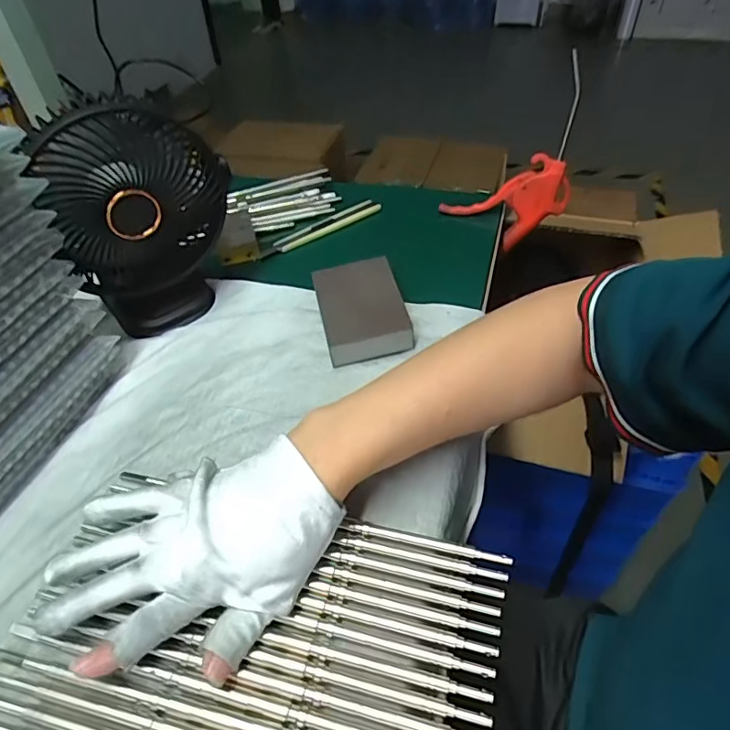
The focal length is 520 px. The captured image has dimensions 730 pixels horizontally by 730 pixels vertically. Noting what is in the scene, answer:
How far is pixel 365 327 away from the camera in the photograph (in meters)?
0.417

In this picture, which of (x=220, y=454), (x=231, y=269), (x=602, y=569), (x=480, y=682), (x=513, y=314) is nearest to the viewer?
(x=480, y=682)

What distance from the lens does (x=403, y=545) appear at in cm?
31.2

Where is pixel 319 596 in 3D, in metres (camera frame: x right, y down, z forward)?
(-0.025, 0.130, 0.294)

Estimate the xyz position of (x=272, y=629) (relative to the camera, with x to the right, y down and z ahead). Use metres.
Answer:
(-0.050, 0.144, 0.284)

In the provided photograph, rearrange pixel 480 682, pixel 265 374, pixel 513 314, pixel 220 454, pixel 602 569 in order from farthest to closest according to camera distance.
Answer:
pixel 602 569
pixel 265 374
pixel 220 454
pixel 513 314
pixel 480 682

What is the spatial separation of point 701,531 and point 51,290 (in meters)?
0.401

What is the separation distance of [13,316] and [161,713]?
249 mm

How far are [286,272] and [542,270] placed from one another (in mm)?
447

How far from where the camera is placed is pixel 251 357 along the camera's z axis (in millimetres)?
436

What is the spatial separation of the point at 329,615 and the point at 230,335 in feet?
0.821

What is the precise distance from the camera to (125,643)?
26.6 centimetres

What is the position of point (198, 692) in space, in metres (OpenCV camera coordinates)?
(-0.085, 0.168, 0.267)

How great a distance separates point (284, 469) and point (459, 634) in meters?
0.128

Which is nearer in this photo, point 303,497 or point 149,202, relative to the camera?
point 303,497

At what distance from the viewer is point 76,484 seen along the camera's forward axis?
14.54 inches

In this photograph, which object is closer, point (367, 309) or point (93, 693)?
point (93, 693)

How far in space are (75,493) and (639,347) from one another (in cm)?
36.7

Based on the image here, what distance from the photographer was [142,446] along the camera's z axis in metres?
0.388

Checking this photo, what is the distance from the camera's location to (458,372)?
1.028 feet

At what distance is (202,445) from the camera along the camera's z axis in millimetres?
385

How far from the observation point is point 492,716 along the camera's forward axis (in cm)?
24.8
